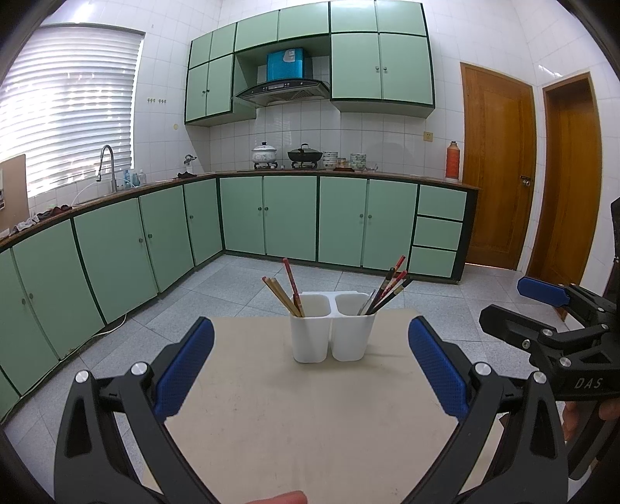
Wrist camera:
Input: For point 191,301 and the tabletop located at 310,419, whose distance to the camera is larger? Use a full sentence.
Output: Of point 191,301 and the tabletop located at 310,419, the one farther from the camera is point 191,301.
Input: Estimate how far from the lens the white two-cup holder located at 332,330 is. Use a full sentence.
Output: The depth of the white two-cup holder located at 332,330 is 0.41 metres.
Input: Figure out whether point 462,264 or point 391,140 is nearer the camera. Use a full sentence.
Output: Out of point 391,140 and point 462,264, closest to the camera is point 462,264.
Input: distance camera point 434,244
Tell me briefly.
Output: The depth of point 434,244 is 1.63 metres.
